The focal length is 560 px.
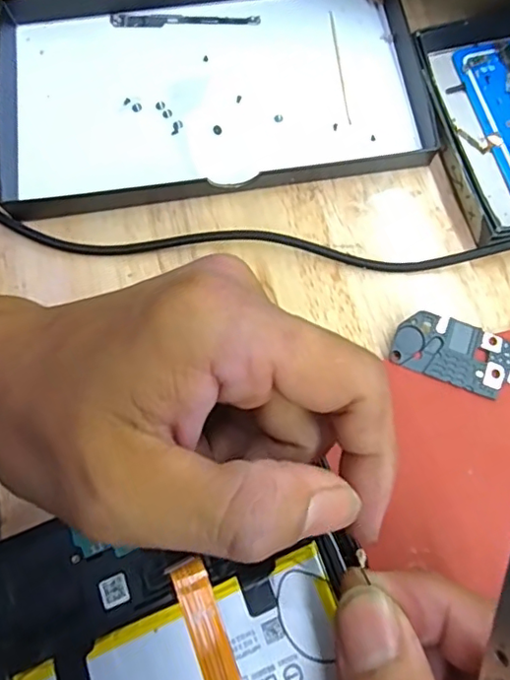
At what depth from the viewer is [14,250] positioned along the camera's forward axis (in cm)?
23.1

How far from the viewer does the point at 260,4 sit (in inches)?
9.71

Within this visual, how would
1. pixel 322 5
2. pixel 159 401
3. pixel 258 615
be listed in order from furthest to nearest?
pixel 322 5 > pixel 258 615 > pixel 159 401

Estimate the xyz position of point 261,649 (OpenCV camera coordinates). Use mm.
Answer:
(3, 93, 185)

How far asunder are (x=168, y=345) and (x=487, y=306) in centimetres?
14.2

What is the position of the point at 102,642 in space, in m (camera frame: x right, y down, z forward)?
(-0.045, 0.090, 0.188)

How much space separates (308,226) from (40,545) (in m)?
0.147

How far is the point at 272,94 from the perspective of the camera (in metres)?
0.237

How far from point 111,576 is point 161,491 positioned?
3.09 inches

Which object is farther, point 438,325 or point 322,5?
point 322,5

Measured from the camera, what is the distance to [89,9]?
246 mm

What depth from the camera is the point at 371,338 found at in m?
0.214

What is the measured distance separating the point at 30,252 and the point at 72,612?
0.427 feet

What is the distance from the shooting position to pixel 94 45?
0.247 meters

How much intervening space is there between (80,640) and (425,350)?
146 mm

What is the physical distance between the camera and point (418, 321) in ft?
0.681

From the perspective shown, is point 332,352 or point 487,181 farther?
point 487,181

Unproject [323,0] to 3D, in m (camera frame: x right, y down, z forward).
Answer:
(0.032, -0.161, 0.246)

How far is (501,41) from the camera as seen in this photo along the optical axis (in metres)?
0.234

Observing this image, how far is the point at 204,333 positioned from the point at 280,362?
0.75 inches

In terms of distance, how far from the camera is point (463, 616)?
0.452ft

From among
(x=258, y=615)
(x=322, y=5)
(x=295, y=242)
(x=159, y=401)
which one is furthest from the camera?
(x=322, y=5)

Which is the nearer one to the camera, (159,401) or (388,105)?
(159,401)
